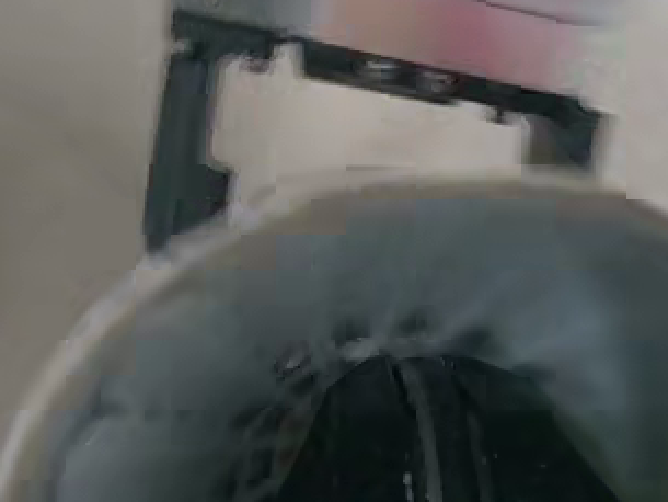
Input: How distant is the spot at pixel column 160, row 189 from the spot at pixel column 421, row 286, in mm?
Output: ~77 mm
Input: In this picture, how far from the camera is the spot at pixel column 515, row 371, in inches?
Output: It's 3.6 in away.
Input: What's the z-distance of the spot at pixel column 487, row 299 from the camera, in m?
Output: 0.091 m, roughly.
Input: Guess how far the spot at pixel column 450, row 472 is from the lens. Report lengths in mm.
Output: Maybe 67 mm.
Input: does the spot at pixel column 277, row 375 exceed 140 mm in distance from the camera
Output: no
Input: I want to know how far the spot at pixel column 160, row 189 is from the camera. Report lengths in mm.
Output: It's 154 mm away.
